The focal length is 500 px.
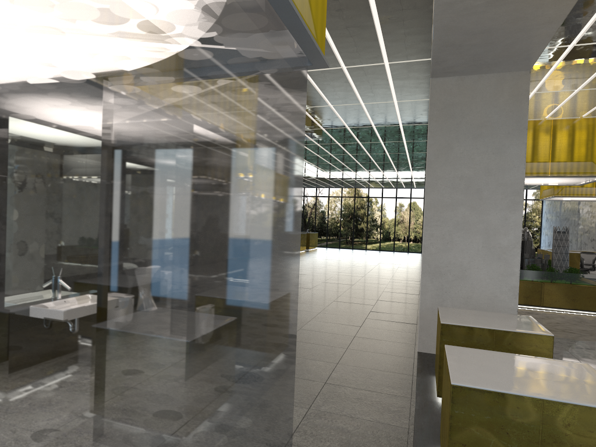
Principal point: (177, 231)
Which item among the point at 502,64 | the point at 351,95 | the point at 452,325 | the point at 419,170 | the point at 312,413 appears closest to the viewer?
the point at 312,413

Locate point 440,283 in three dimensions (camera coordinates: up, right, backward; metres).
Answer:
(-1.02, 5.10, -9.64)

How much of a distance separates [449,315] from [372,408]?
2.03 metres

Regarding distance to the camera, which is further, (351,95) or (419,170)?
(419,170)

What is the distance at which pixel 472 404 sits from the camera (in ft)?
13.7

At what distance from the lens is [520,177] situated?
905 centimetres

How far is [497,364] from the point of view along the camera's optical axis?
16.0 ft

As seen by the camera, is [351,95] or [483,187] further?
[351,95]

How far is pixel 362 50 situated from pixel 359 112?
584cm

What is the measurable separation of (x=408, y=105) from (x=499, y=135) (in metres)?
5.27

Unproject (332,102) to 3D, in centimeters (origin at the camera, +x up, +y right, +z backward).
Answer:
(366, 442, -1415)

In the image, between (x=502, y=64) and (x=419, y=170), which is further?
(x=419, y=170)

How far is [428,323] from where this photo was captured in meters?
9.74

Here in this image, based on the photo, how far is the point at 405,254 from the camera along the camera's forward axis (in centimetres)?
4239

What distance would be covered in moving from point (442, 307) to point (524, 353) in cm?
172

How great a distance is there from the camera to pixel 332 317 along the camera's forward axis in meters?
13.0

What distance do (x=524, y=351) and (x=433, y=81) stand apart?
18.0 feet

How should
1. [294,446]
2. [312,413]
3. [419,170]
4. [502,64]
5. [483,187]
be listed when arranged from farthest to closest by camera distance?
1. [419,170]
2. [483,187]
3. [502,64]
4. [312,413]
5. [294,446]

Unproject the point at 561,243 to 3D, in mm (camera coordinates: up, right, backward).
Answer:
(-440, 13501, -17463)

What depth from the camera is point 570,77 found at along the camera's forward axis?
36.0 ft

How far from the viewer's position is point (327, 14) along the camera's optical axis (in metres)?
8.15

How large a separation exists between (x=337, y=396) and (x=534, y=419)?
328 centimetres

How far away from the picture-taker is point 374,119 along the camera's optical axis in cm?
1622
